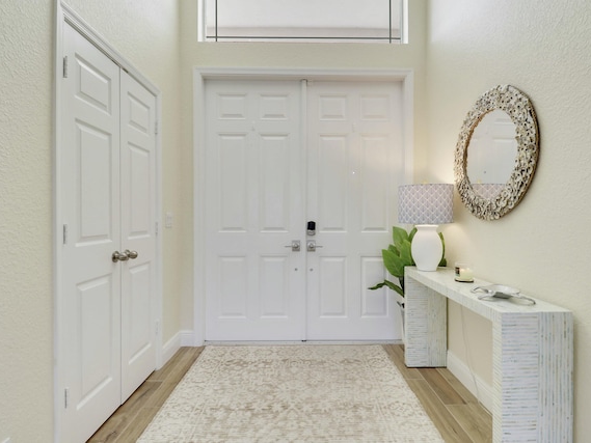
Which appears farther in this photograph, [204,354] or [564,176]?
[204,354]

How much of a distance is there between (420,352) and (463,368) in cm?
33

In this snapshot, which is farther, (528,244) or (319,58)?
(319,58)

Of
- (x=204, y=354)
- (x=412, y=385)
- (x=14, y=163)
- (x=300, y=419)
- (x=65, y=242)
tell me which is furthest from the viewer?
(x=204, y=354)

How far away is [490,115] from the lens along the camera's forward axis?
2.05 meters

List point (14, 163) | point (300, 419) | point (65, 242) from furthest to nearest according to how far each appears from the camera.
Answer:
point (300, 419) > point (65, 242) > point (14, 163)

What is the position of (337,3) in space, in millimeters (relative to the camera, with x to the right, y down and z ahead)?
(382, -1993, 3195)

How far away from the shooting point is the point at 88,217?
1.81 meters

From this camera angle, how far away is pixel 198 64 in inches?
123

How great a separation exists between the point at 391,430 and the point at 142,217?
79.5 inches

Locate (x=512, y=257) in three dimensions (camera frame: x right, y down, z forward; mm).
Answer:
(1170, 196, 1861)

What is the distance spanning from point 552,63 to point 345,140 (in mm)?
1767

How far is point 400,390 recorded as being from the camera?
228 centimetres

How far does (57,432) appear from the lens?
5.11ft

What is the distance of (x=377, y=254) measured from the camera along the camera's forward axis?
3179 millimetres

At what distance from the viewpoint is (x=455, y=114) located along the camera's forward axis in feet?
8.39

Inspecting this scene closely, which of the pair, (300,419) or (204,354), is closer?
(300,419)

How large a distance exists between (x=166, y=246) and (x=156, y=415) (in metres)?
1.23

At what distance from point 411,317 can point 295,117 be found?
1.97m

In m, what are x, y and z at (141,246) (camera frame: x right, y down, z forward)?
(-1.05, 0.17, 2.41)

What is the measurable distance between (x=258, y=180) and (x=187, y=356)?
1.61 m

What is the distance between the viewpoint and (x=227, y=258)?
3.20m

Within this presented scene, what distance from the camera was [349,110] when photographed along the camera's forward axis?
319 centimetres
